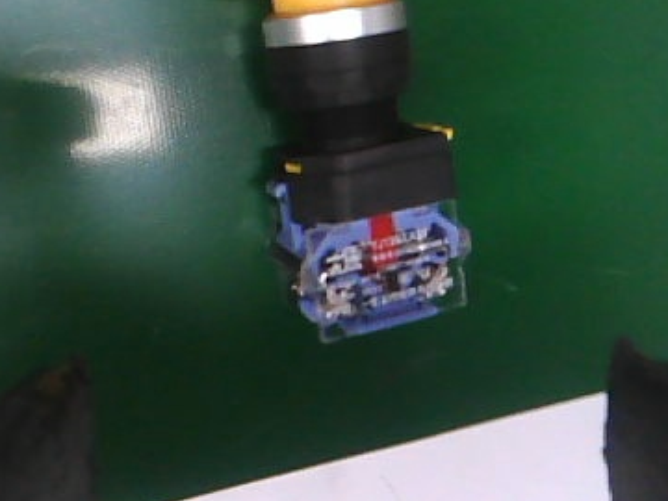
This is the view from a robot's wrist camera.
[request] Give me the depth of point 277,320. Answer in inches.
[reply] about 8.3 inches
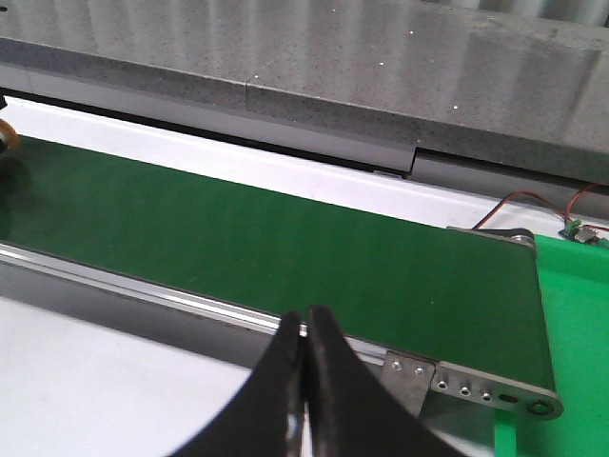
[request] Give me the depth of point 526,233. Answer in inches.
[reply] about 17.0 inches
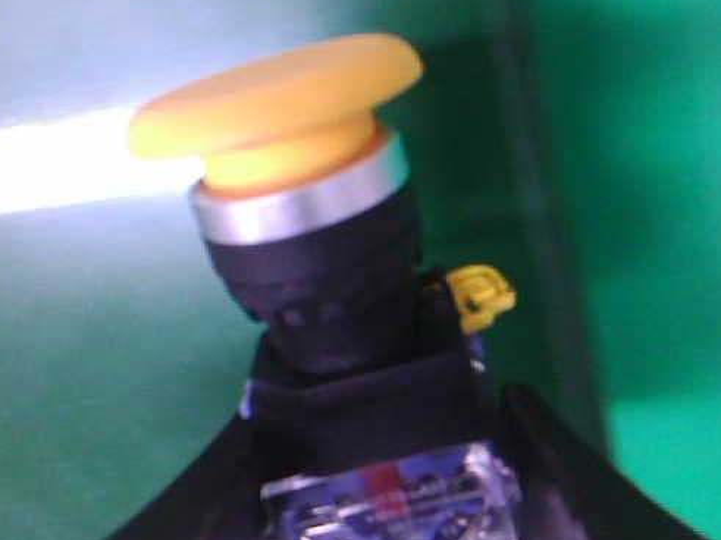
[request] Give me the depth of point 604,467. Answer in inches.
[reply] about 3.3 inches
